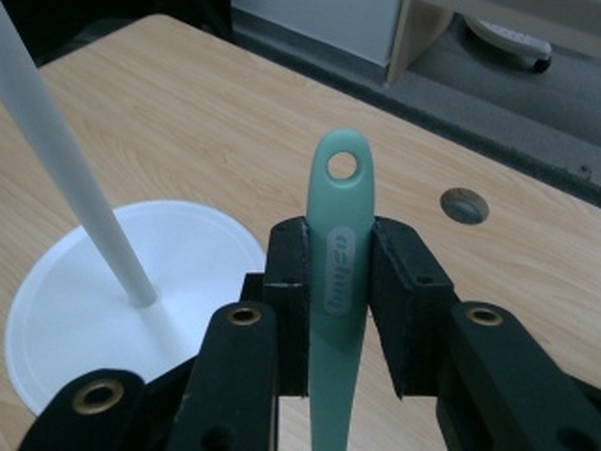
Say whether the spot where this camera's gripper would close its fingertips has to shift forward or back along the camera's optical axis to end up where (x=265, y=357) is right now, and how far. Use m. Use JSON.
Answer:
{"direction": "back", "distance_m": 0.052}

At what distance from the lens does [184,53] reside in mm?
571

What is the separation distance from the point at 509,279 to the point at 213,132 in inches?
13.57

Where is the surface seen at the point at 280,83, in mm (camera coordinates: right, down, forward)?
(-26, -186, 535)

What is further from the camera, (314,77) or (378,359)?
(314,77)

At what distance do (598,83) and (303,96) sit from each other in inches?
67.68

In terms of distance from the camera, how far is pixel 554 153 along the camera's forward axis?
139.5 centimetres

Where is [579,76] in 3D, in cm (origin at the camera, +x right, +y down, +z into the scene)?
(116.8, -62.6, 168.7)

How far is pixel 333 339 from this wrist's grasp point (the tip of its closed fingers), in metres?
0.03

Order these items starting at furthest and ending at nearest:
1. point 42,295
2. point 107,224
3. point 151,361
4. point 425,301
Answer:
1. point 42,295
2. point 151,361
3. point 107,224
4. point 425,301

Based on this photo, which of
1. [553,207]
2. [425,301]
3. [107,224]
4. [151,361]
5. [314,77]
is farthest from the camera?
[314,77]

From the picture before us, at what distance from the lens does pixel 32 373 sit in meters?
0.29

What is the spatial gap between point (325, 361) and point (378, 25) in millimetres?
1516

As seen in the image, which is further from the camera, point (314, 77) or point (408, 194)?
point (314, 77)

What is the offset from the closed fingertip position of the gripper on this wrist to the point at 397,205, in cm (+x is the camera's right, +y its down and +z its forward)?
(8.8, -2.6, 30.0)

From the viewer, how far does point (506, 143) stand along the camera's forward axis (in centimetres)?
141.7

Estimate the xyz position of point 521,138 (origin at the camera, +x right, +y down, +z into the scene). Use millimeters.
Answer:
(785, -311, 1438)

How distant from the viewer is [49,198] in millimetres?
405

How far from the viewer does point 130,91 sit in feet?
1.69

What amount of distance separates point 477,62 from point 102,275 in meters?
1.81

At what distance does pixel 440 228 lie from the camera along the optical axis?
396 mm

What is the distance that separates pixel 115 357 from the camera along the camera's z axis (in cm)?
30.0

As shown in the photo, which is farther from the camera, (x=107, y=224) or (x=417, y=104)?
(x=417, y=104)

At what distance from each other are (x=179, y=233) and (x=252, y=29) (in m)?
1.62

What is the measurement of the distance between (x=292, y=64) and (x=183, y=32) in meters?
1.10

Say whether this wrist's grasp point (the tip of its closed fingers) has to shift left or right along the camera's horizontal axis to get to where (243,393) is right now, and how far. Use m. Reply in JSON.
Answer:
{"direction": "left", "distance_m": 0.017}

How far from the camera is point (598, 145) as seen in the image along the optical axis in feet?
4.69
